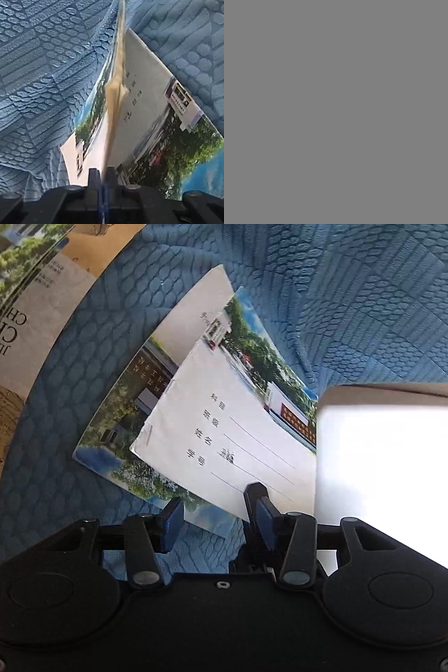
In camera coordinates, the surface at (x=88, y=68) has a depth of 13 inches.
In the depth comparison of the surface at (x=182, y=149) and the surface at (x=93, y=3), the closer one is the surface at (x=182, y=149).
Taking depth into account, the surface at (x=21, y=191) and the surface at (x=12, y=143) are 4 inches apart.
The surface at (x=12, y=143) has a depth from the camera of 15 inches.
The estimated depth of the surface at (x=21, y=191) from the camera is 17 inches.
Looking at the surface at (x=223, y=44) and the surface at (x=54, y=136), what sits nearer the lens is the surface at (x=223, y=44).
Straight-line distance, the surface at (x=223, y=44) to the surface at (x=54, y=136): 11 inches.
